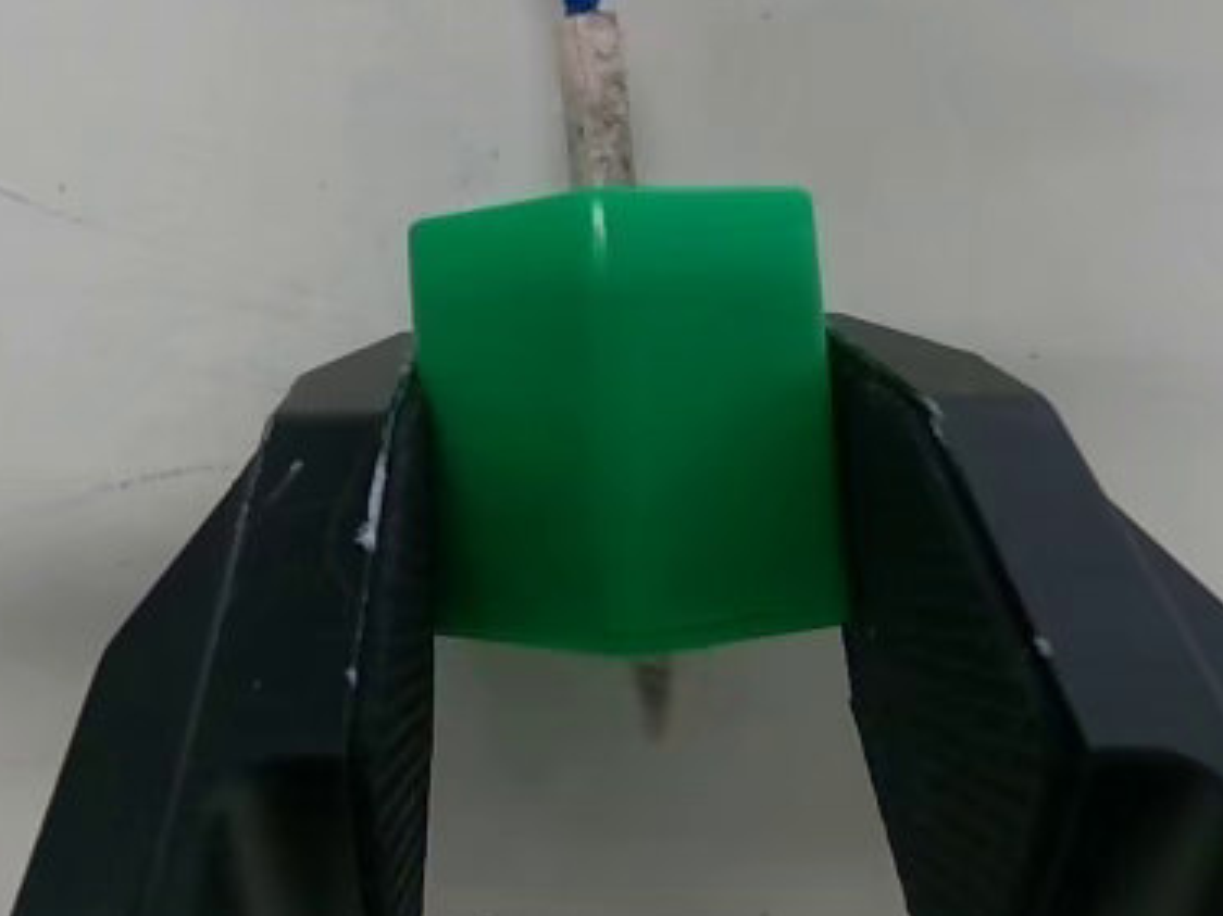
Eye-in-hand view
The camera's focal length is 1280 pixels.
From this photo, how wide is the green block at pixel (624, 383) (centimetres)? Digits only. 2.7
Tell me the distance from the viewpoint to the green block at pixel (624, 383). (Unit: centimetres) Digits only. 8.1
